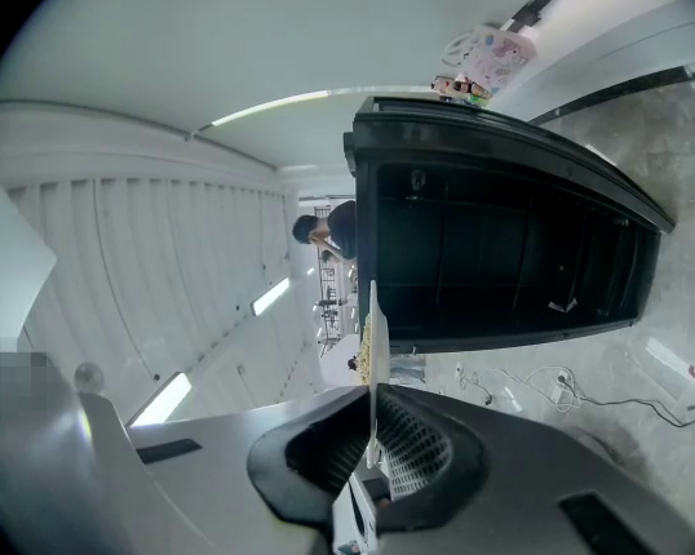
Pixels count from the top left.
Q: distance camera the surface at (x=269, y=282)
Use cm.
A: 373
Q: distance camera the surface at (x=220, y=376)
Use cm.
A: 220
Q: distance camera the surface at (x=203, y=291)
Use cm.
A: 214
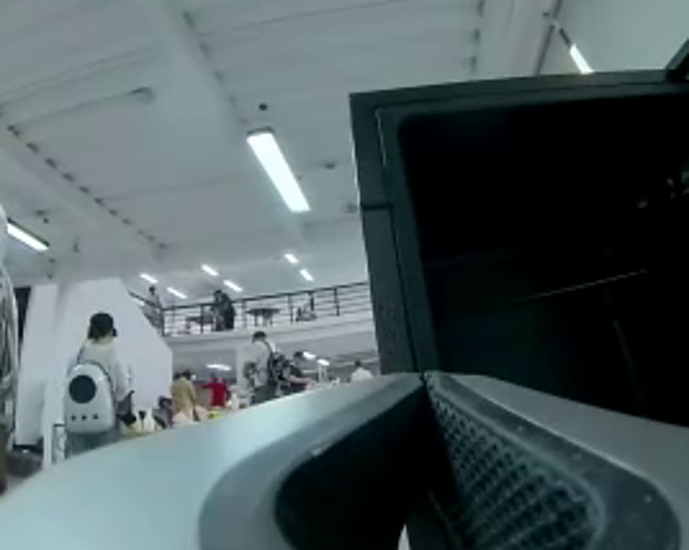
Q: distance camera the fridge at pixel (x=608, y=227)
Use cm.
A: 41
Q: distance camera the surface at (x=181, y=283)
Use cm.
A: 500
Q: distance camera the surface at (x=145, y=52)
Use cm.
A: 231
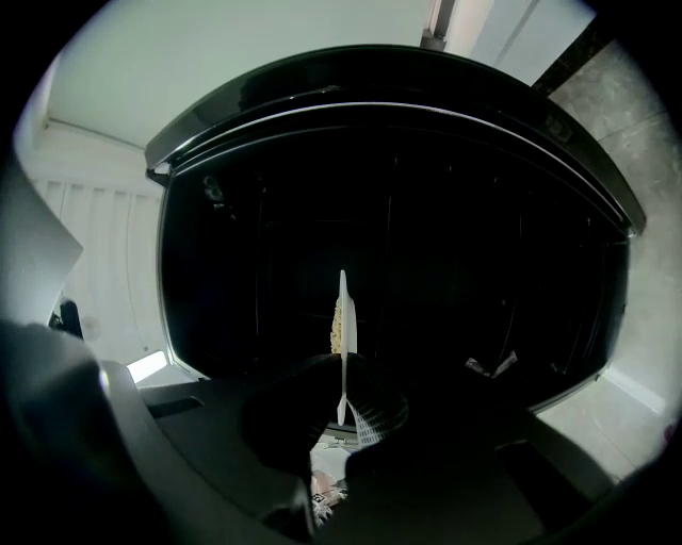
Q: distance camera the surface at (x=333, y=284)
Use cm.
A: 44
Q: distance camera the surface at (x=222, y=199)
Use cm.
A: 21
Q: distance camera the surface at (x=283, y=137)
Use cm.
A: 13
